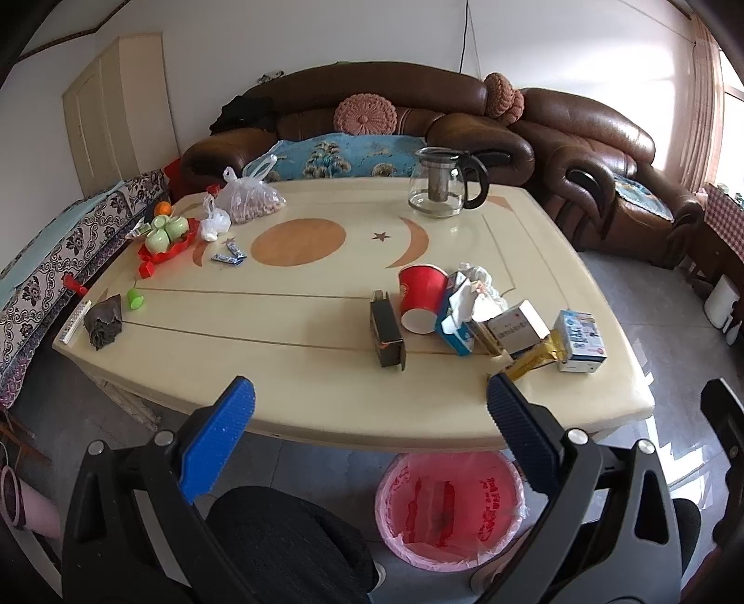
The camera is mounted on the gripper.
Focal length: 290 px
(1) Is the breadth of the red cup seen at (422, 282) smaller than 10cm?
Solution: Yes
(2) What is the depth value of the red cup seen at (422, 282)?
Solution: I'd say 39.3cm.
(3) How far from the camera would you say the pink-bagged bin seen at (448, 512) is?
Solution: Its depth is about 54.7cm.
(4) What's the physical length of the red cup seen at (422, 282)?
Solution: Estimated 10.1cm.
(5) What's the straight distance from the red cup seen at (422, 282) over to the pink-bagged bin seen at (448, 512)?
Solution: That's roughly 58.9cm.
